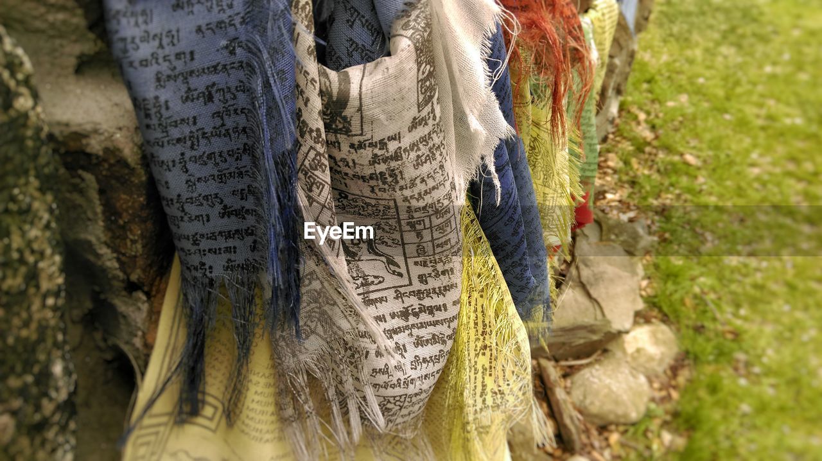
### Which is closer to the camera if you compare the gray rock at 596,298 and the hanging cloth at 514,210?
the hanging cloth

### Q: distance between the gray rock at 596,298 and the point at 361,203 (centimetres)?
73.3 centimetres

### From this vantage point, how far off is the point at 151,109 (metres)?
0.281 metres

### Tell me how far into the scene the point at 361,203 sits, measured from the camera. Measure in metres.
0.353 metres

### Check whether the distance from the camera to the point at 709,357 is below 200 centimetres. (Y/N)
Y

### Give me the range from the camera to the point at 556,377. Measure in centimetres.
91.7 centimetres

